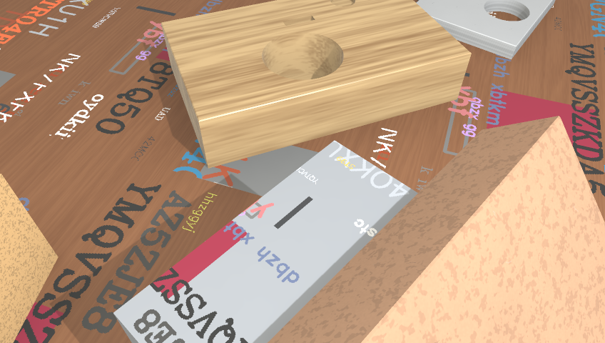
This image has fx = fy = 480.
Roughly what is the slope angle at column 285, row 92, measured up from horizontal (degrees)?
Approx. 0 deg
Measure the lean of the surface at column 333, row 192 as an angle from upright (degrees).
Approx. 90 deg
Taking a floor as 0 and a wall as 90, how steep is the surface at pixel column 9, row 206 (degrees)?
Approx. 90 deg
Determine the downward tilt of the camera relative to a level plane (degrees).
Approx. 48 deg
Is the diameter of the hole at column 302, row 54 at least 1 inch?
Yes
